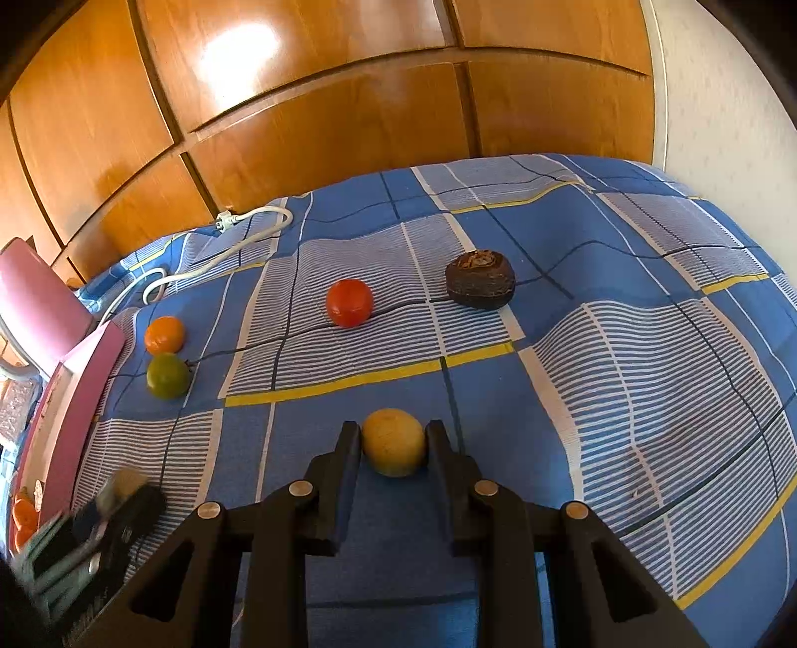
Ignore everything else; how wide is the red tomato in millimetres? 29 mm
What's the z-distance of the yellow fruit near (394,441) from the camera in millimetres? 106 mm
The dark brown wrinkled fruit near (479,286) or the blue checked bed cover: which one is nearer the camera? The blue checked bed cover
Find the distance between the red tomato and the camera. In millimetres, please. 172 mm
